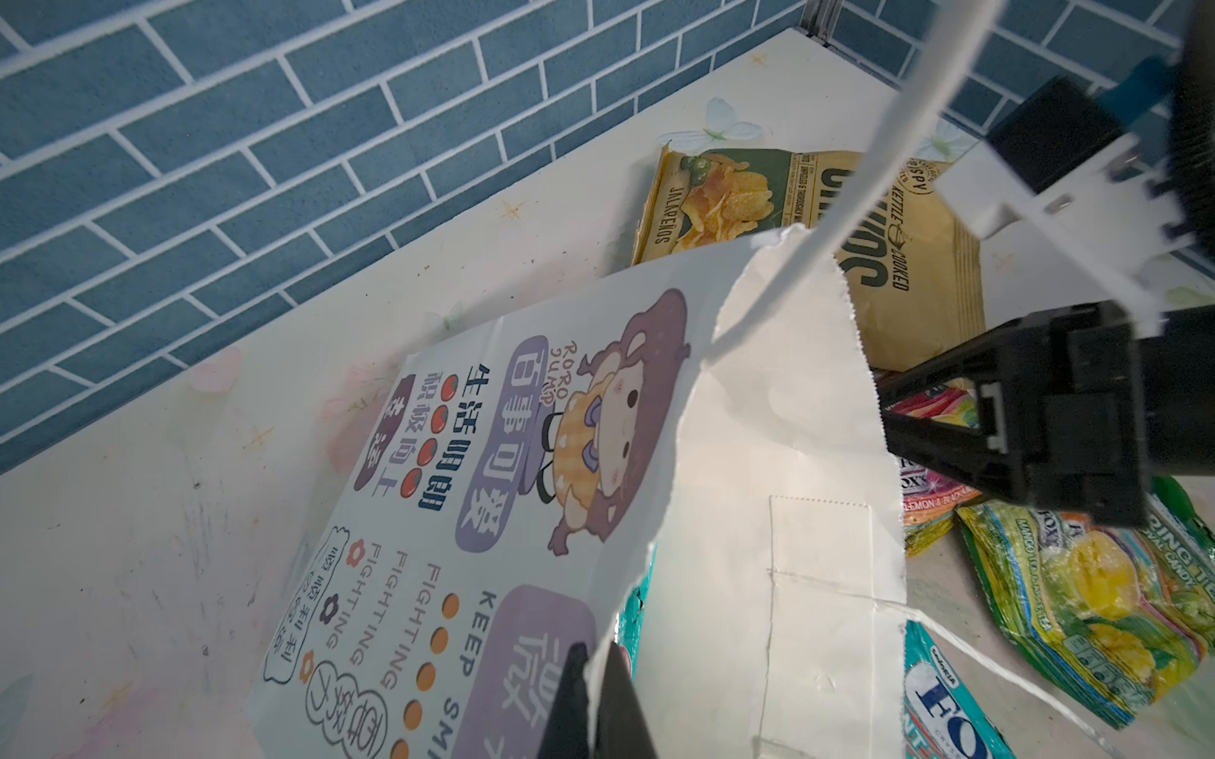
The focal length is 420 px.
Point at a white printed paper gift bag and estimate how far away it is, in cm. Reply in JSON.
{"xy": [559, 422], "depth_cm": 14.5}
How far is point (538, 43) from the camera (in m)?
0.418
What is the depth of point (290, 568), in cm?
34.4
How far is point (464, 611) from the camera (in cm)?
13.7
